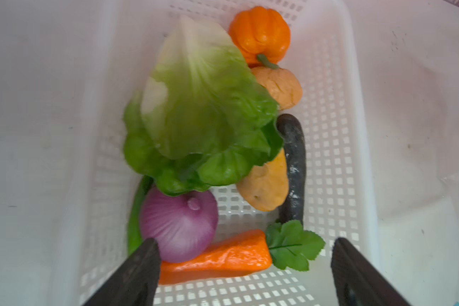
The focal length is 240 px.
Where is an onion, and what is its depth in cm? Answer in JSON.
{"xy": [178, 221], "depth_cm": 20.9}
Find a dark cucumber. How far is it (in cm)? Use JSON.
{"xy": [291, 211], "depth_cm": 28.5}
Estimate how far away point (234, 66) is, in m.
0.215
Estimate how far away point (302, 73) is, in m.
0.335
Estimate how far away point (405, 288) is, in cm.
36.0
